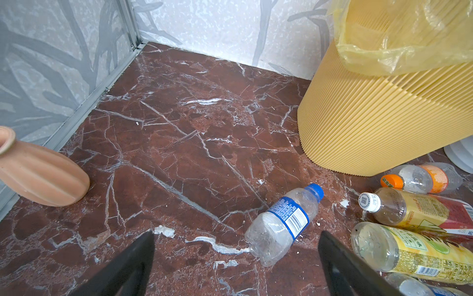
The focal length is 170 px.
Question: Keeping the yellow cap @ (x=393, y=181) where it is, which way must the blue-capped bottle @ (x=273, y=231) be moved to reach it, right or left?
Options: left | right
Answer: right

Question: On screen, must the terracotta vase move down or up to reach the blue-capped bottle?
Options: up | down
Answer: down

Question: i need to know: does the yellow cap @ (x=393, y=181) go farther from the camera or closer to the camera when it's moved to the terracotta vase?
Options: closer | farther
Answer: closer

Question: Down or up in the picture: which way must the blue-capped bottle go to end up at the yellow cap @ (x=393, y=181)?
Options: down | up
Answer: up

